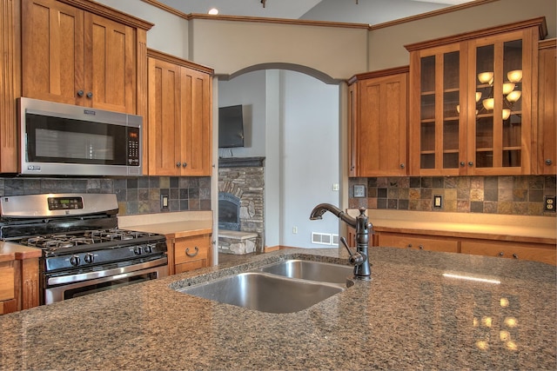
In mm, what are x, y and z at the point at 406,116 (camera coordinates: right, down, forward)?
(1111, -599, 3445)

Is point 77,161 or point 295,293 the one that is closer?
point 295,293

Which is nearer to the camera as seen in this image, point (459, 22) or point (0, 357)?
point (0, 357)

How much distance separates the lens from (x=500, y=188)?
3.27 metres

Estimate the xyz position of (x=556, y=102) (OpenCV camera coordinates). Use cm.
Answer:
(198, -59, 281)

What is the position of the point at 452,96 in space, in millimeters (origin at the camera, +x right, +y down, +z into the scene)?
(1426, -733, 3230)

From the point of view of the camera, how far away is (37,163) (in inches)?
89.9

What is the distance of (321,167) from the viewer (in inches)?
241

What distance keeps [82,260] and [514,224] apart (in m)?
3.14

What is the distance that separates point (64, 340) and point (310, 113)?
18.7 feet

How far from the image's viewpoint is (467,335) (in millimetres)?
812

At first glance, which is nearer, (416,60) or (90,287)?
(90,287)

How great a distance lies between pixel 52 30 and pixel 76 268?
1435mm

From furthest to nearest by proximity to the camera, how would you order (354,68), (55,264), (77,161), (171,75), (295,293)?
(354,68), (171,75), (77,161), (55,264), (295,293)

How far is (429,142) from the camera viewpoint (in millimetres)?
3334

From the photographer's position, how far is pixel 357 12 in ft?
19.5

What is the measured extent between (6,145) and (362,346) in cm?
226

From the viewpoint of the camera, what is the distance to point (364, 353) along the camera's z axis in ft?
2.40

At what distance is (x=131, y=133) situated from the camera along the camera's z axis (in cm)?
280

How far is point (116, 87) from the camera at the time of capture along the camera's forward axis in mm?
2729

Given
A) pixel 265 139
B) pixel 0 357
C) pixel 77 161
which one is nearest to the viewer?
pixel 0 357

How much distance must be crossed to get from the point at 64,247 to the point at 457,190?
303 centimetres

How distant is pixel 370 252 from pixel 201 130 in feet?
6.82
